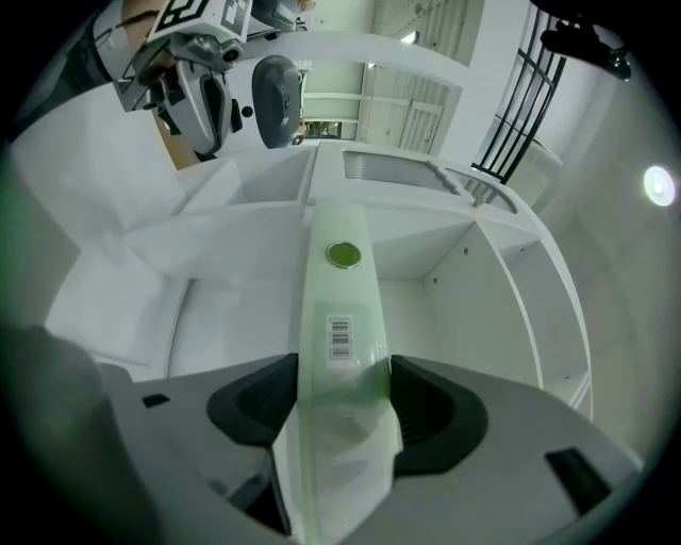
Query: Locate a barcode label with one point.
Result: column 338, row 339
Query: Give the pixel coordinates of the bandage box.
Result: not in view
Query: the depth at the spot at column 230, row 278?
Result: 15.5 inches
